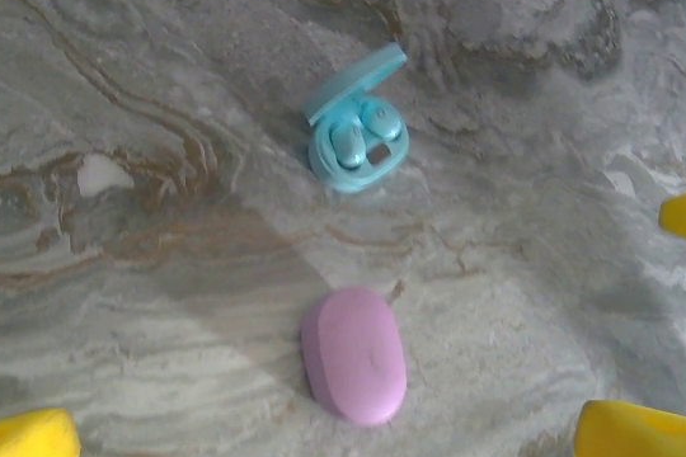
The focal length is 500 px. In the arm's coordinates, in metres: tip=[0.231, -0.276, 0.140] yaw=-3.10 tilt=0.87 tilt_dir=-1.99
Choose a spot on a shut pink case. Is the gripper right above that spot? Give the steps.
Shut pink case: at (355, 356)
Spot straight below the gripper: (179, 417)
Offset right in the picture ≈ 0.065 m
Offset up in the picture ≈ 0.024 m
Picture right, in the arm's axes = (cos(yaw), sin(yaw)) = (cos(-3.10), sin(-3.10)) = (-0.999, -0.042)
Picture up, in the arm's axes = (-sin(yaw), cos(yaw)) = (0.042, -0.999)
Move = offset right · picture right + offset up · picture up = 0.065 · (-0.999, -0.042) + 0.024 · (0.042, -0.999) = (-0.064, -0.027) m
Goal = tip + move = (0.231, -0.276) + (-0.064, -0.027) = (0.167, -0.303) m
Length of the move = √((-0.064)² + (-0.027)²) = 0.069 m
Lined up (within 0.02 m)? 0.069 ≥ 0.02, so no
